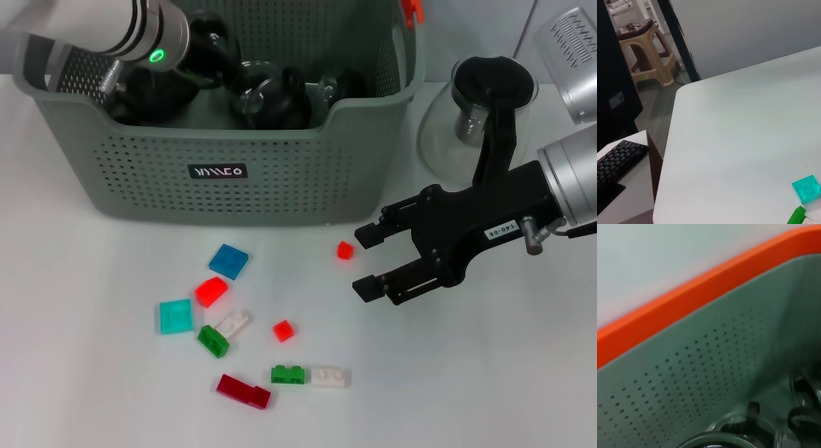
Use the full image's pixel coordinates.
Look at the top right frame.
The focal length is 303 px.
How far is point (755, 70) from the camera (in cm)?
70.9
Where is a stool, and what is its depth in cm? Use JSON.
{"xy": [645, 37], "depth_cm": 217.2}
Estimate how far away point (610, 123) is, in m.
0.799
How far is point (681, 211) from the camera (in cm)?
43.2
